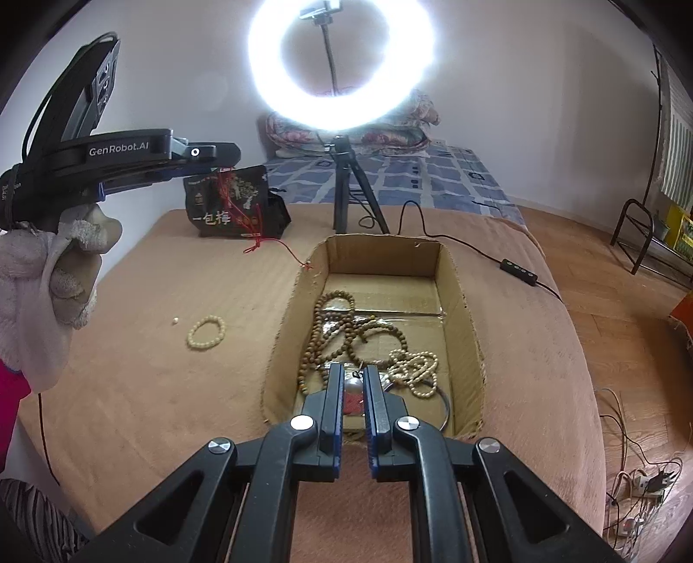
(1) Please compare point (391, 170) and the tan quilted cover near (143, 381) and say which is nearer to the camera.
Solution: The tan quilted cover near (143, 381), I think.
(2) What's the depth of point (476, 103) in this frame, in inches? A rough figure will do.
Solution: The camera is 42 inches from point (476, 103).
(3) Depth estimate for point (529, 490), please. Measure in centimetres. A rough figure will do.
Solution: Roughly 4 centimetres.
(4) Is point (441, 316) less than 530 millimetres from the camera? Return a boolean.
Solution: true
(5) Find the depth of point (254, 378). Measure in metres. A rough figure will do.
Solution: Roughly 0.27 metres from the viewpoint.
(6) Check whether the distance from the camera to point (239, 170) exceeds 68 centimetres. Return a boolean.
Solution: false
